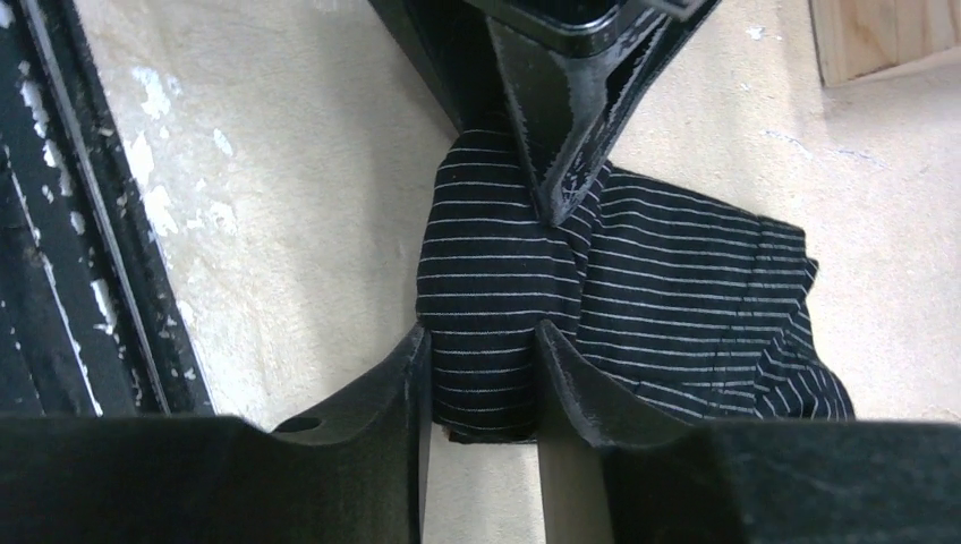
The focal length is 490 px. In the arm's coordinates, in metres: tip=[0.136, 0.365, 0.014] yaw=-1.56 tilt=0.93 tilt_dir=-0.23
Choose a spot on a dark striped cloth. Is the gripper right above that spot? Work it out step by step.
Dark striped cloth: pixel (669, 277)
Where the gripper would land: (484, 330)
Offset right in the picture: about 0.067 m
Offset up in the picture: about 0.016 m
Picture right, in the arm's axes = (cos(yaw), sin(yaw)) = (cos(-1.56), sin(-1.56)) = (0.011, -1.000)
Picture up, in the arm's axes = (-sin(yaw), cos(yaw)) = (1.000, 0.011)
Move = offset right * picture right + offset up * picture up = 0.067 * (0.011, -1.000) + 0.016 * (1.000, 0.011) = (0.017, -0.067) m
New position = tip + move = (0.136, 0.365) + (0.017, -0.067) = (0.153, 0.298) m
Distance to move = sqrt(0.017^2 + (-0.067)^2) = 0.069 m
Lined up (within 0.02 m)? 0.069 >= 0.02, so no
